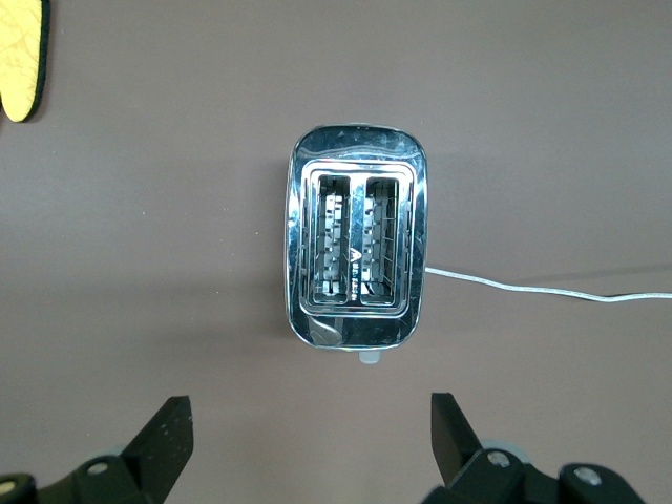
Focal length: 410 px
Say whether I should move up or down, in my camera's view, to point at the toaster located at (356, 250). up
Report the distance the toaster located at (356, 250) lies ahead of the fingertips along the gripper's heading. No need to be exact. 11 inches
